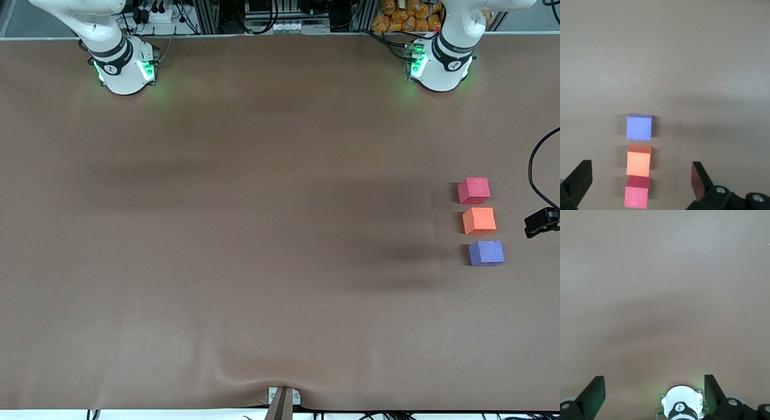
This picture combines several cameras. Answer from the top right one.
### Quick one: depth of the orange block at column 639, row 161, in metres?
Estimated at 0.438 m.

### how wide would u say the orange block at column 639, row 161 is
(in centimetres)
It measures about 6.0 cm.

